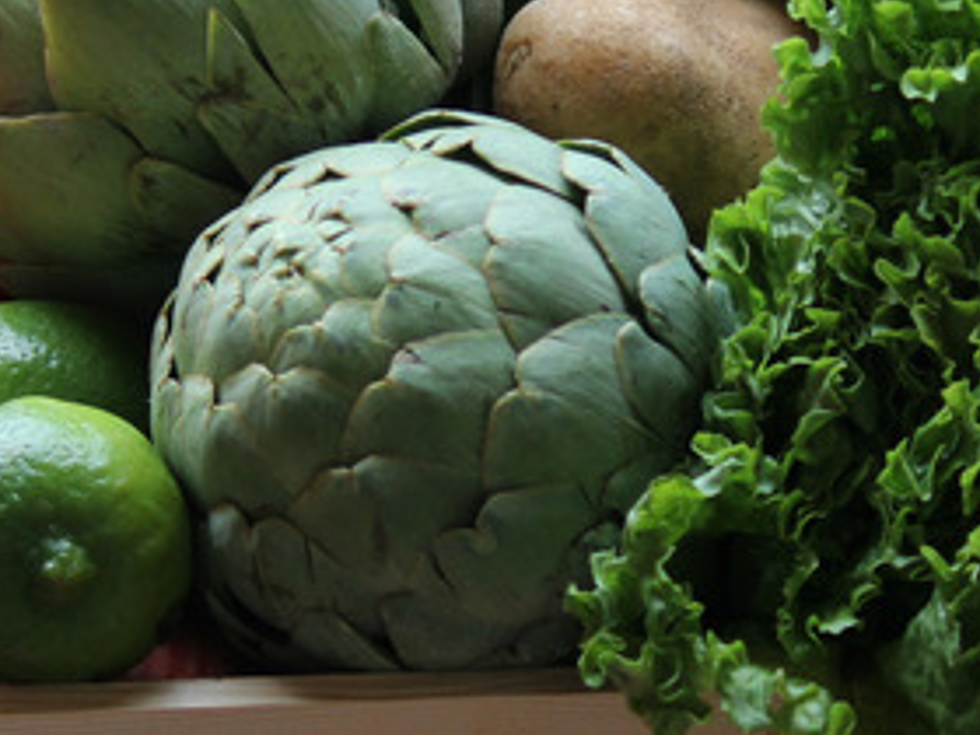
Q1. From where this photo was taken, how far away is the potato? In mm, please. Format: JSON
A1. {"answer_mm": 894}

